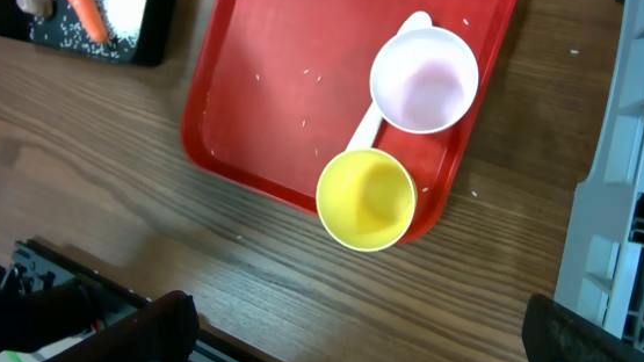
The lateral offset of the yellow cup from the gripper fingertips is 8 millimeters to the right.
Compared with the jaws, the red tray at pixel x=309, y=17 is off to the left.
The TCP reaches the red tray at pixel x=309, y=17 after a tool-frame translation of 50 millimeters to the left, 56 millimeters up and 345 millimeters forward.
